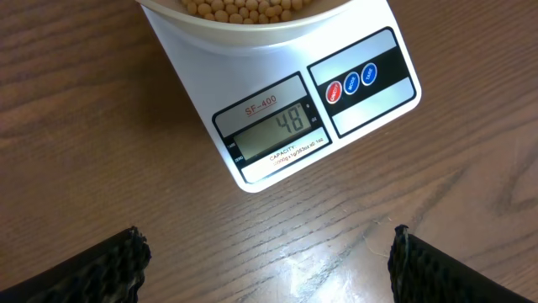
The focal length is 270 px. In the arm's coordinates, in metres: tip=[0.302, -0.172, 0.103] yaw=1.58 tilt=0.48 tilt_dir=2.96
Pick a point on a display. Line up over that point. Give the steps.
Display: at (288, 123)
Where the gripper would land: (254, 199)
Gap right in the picture ≈ 0.023 m
Gap up in the picture ≈ 0.055 m
Picture right, in the arm's axes = (cos(yaw), sin(yaw)) = (cos(1.58), sin(1.58)) = (-0.009, 1.000)
Picture up, in the arm's axes = (-sin(yaw), cos(yaw)) = (-1.000, -0.009)
Move = gap right × picture right + gap up × picture up = 0.023 × (-0.009, 1.000) + 0.055 × (-1.000, -0.009) = (-0.055, 0.023) m
Target = tip + move = (0.302, -0.172) + (-0.055, 0.023) = (0.247, -0.149) m
Distance to move = √((-0.055)² + 0.023²) = 0.060 m
Lined up to begin with (within 0.02 m)? 0.060 ≥ 0.02, so no
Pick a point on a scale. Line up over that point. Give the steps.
Scale: at (290, 100)
Where the gripper would land: (254, 199)
Gap right in the picture ≈ 0.023 m
Gap up in the picture ≈ 0.071 m
Picture right, in the arm's axes = (cos(yaw), sin(yaw)) = (cos(1.58), sin(1.58)) = (-0.009, 1.000)
Picture up, in the arm's axes = (-sin(yaw), cos(yaw)) = (-1.000, -0.009)
Move = gap right × picture right + gap up × picture up = 0.023 × (-0.009, 1.000) + 0.071 × (-1.000, -0.009) = (-0.071, 0.022) m
Target = tip + move = (0.302, -0.172) + (-0.071, 0.022) = (0.231, -0.150) m
Distance to move = √((-0.071)² + 0.022²) = 0.074 m
Lined up to begin with (within 0.02 m)? 0.074 ≥ 0.02, so no
